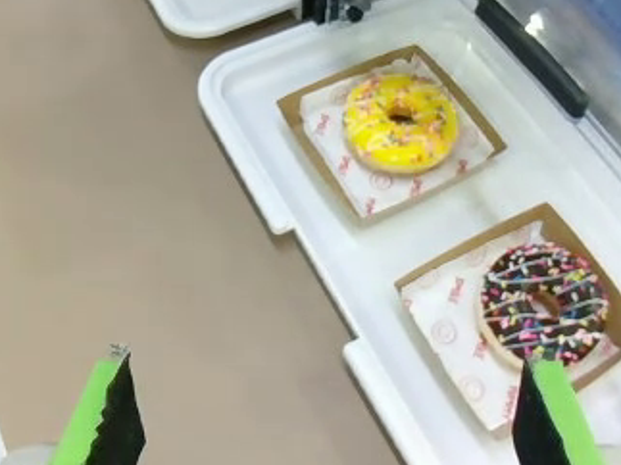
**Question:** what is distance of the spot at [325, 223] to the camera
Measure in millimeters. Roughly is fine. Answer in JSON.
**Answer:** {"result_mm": 529}

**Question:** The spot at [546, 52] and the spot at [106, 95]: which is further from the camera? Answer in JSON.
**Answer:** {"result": "spot at [106, 95]"}

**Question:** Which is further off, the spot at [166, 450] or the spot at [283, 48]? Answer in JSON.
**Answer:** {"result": "spot at [283, 48]"}

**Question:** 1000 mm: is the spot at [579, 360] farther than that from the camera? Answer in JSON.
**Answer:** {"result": false}

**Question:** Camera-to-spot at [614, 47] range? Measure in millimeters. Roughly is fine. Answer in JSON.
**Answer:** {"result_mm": 387}

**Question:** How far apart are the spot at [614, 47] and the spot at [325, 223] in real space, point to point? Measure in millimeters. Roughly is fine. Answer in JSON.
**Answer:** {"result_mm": 248}

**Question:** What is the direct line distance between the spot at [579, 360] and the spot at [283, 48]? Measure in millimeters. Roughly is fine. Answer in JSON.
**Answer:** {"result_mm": 354}

